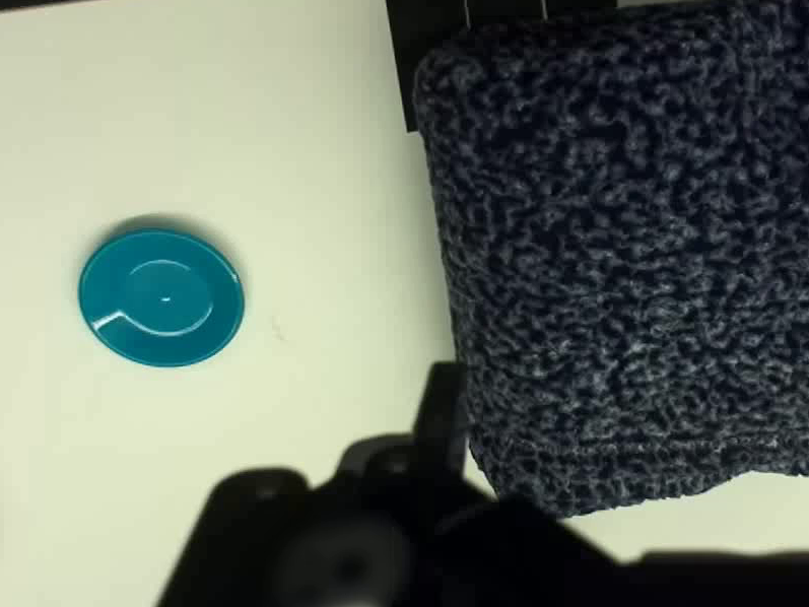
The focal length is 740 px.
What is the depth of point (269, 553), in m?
0.094
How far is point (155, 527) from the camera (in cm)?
54.9
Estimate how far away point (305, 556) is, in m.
0.107
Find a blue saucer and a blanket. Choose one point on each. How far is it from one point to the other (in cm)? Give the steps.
Blue saucer: pixel (161, 298), depth ≈ 49.0 cm
Blanket: pixel (698, 231), depth ≈ 40.3 cm
Gap in the image plane ≈ 33.4 cm
Depth gap = 49.0 − 40.3 = 8.7 cm
Distance = √(gap in the image plane² + depth gap²) = √(33.4² + 8.7²) = 34.5 cm
